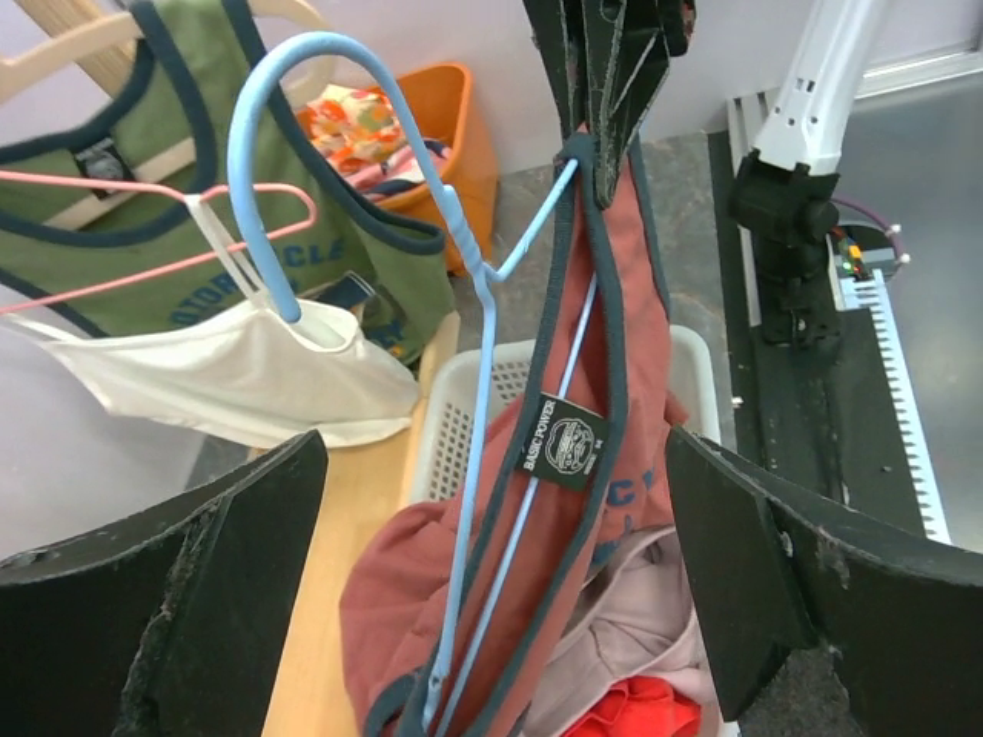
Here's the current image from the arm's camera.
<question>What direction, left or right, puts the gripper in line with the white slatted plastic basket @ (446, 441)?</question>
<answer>Should be left.</answer>
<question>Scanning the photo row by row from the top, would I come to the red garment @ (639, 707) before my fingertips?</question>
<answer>No.</answer>
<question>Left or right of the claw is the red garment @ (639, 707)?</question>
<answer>Right for the red garment @ (639, 707).</answer>
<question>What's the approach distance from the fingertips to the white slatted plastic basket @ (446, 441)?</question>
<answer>0.241 m or so.</answer>
